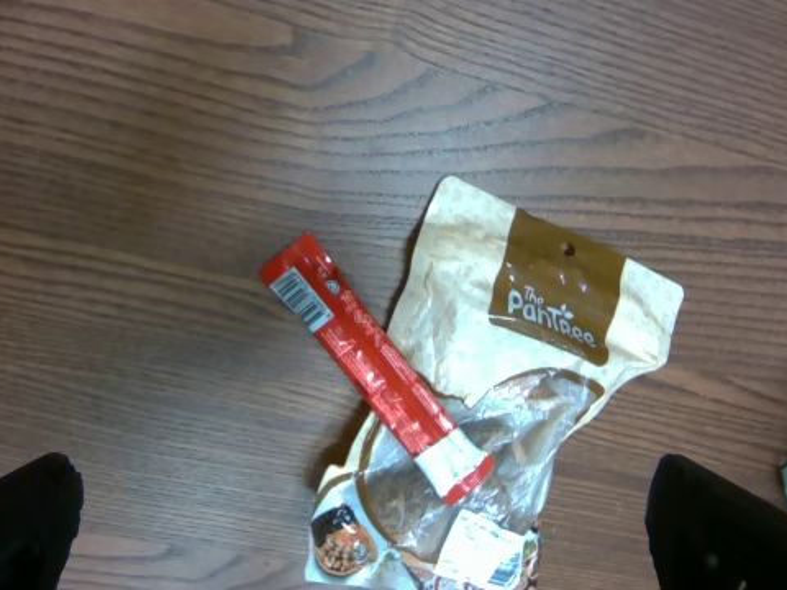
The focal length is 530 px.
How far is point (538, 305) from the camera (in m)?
0.269
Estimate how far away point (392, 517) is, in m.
0.284
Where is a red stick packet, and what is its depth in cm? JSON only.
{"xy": [300, 276], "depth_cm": 27.1}
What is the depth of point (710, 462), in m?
0.331
